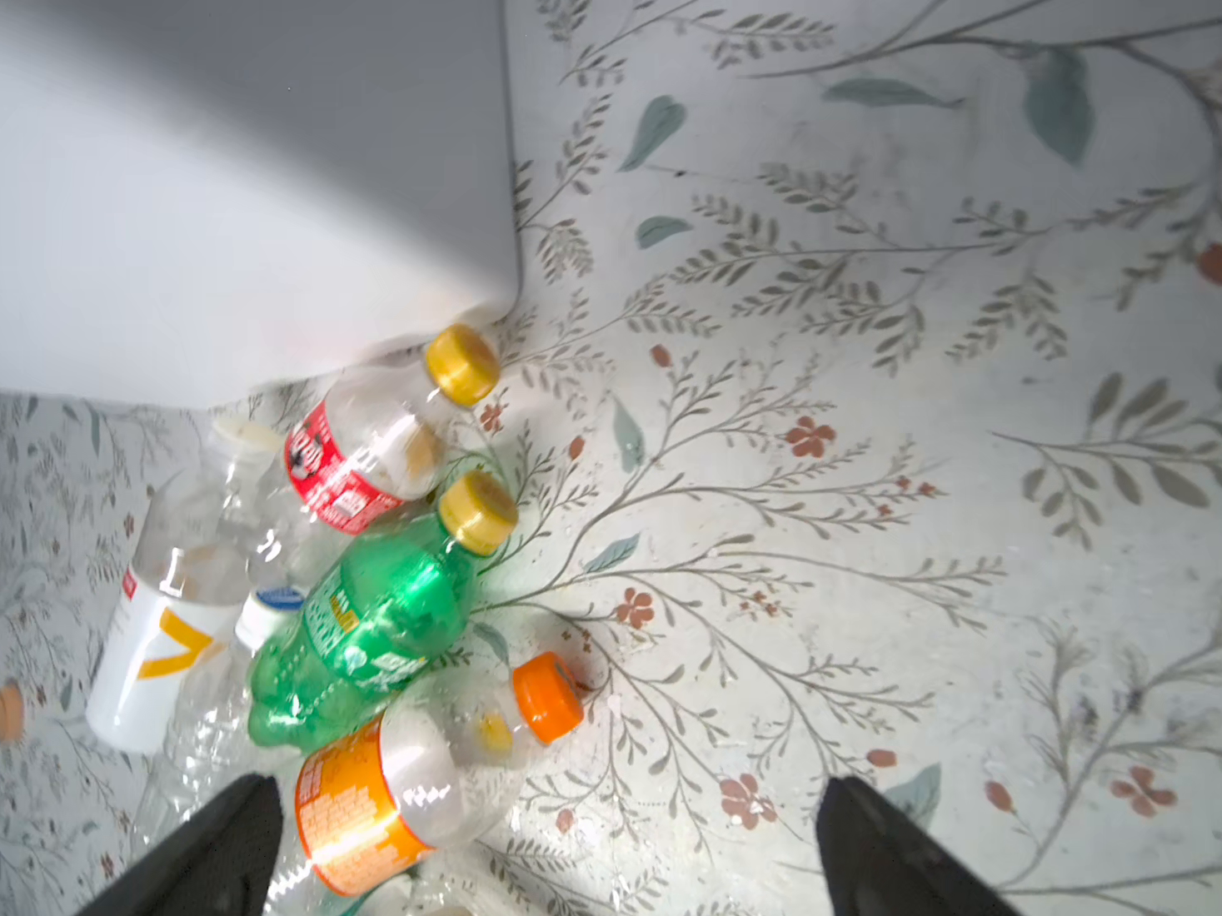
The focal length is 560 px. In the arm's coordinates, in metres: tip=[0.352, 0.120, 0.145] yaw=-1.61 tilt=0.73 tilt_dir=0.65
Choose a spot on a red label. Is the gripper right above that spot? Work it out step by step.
Red label: pixel (342, 497)
Spot straight below the gripper: (723, 654)
Gap right in the image: about -0.144 m
Gap up in the image: about 0.057 m
Image right, in the arm's axes = (cos(yaw), sin(yaw)) = (cos(-1.61), sin(-1.61)) = (-0.039, -0.999)
Image up, in the arm's axes = (-sin(yaw), cos(yaw)) = (0.999, -0.039)
Move = gap right * image right + gap up * image up = -0.144 * (-0.039, -0.999) + 0.057 * (0.999, -0.039) = (0.063, 0.142) m
Target = tip + move = (0.352, 0.120) + (0.063, 0.142) = (0.415, 0.262) m
Length of the move = sqrt(0.063^2 + 0.142^2) = 0.155 m
Lined up (within 0.02 m)? 0.155 >= 0.02, so no
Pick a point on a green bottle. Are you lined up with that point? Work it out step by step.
Green bottle: pixel (387, 609)
Spot straight below the gripper: (723, 654)
Gap right in the image: about -0.117 m
Gap up in the image: about 0.014 m
Image right, in the arm's axes = (cos(yaw), sin(yaw)) = (cos(-1.61), sin(-1.61)) = (-0.039, -0.999)
Image up, in the arm's axes = (-sin(yaw), cos(yaw)) = (0.999, -0.039)
Move = gap right * image right + gap up * image up = -0.117 * (-0.039, -0.999) + 0.014 * (0.999, -0.039) = (0.019, 0.116) m
Target = tip + move = (0.352, 0.120) + (0.019, 0.116) = (0.371, 0.236) m
Length of the move = sqrt(0.019^2 + 0.116^2) = 0.118 m
Lined up (within 0.02 m)? 0.118 >= 0.02, so no
